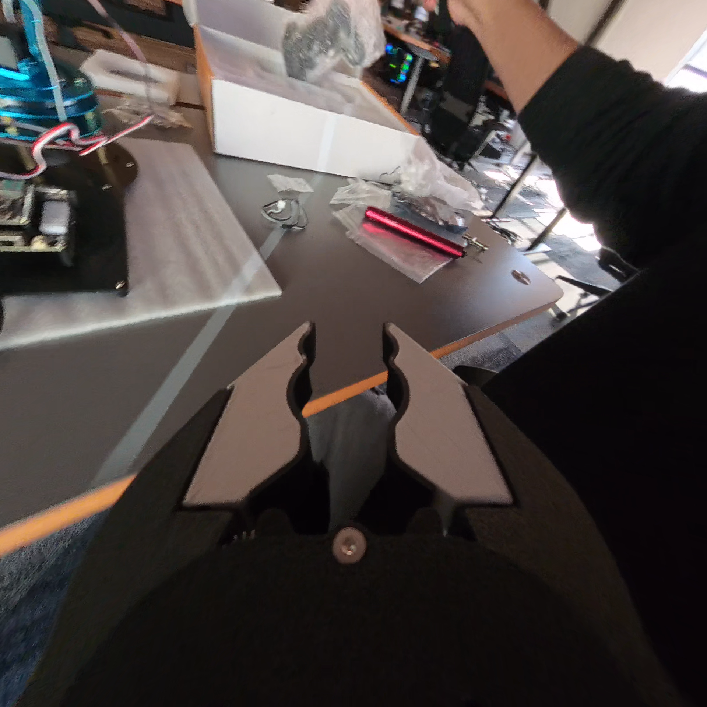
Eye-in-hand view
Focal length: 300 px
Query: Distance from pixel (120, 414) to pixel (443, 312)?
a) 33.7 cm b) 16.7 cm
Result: a
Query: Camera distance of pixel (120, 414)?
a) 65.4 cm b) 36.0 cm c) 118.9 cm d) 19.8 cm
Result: d
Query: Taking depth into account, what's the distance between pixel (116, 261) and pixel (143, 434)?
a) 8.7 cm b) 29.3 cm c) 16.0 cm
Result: c
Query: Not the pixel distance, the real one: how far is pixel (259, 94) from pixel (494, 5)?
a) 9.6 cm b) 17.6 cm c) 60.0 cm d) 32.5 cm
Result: d
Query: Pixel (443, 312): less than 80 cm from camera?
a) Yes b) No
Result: a
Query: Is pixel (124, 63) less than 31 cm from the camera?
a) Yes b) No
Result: b
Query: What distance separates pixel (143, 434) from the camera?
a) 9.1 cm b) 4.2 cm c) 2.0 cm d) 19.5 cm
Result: d
